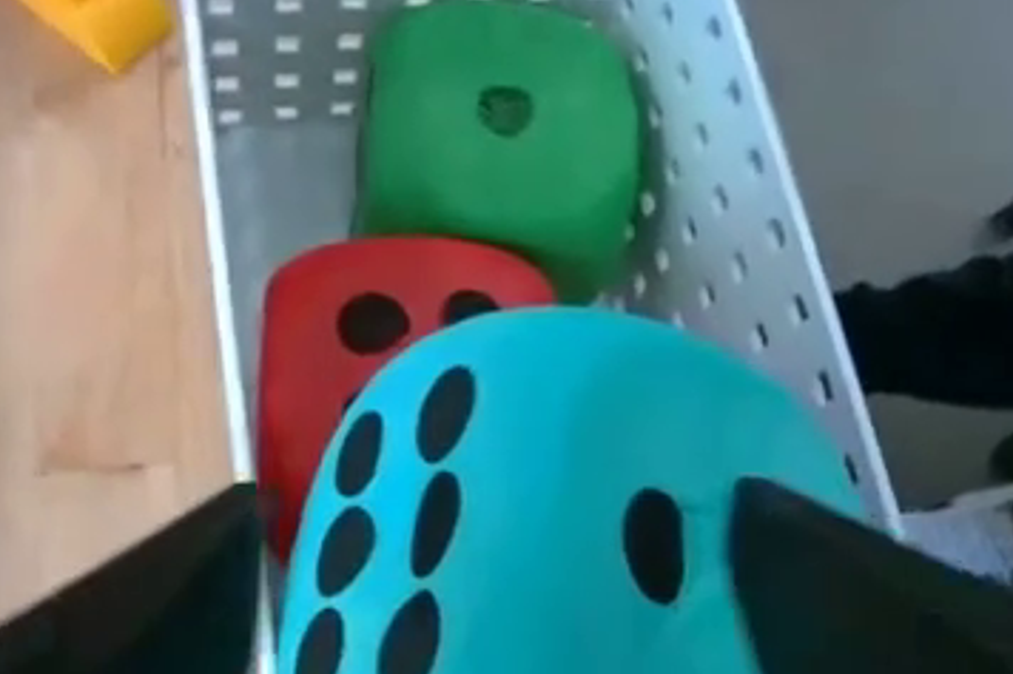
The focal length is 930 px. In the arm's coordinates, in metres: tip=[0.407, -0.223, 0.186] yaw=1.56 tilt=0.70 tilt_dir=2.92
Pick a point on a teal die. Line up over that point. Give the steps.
Teal die: at (542, 581)
Where the gripper would land: (476, 536)
Offset right in the picture ≈ 0.007 m
Offset up in the picture ≈ -0.006 m
Picture right, in the arm's axes = (cos(yaw), sin(yaw)) = (cos(1.56), sin(1.56)) = (0.011, 1.000)
Picture up, in the arm's axes = (-sin(yaw), cos(yaw)) = (-1.000, 0.011)
Move = offset right · picture right + offset up · picture up = 0.007 · (0.011, 1.000) + (-0.006) · (-1.000, 0.011) = (0.006, 0.007) m
New position = tip + move = (0.407, -0.223) + (0.006, 0.007) = (0.413, -0.216) m
Length of the move = √(0.006² + 0.007²) = 0.009 m
Lined up already (within 0.02 m)? 0.009 < 0.02, so yes
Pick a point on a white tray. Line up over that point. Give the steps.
White tray: at (758, 177)
Where the gripper would land: (476, 536)
Offset right in the picture ≈ 0.089 m
Offset up in the picture ≈ 0.101 m
Picture right, in the arm's axes = (cos(yaw), sin(yaw)) = (cos(1.56), sin(1.56)) = (0.011, 1.000)
Picture up, in the arm's axes = (-sin(yaw), cos(yaw)) = (-1.000, 0.011)
Move = offset right · picture right + offset up · picture up = 0.089 · (0.011, 1.000) + 0.101 · (-1.000, 0.011) = (-0.100, 0.090) m
New position = tip + move = (0.407, -0.223) + (-0.100, 0.090) = (0.307, -0.133) m
Length of the move = √((-0.100)² + 0.090²) = 0.135 m
Lined up already (within 0.02 m)? 0.135 ≥ 0.02, so no
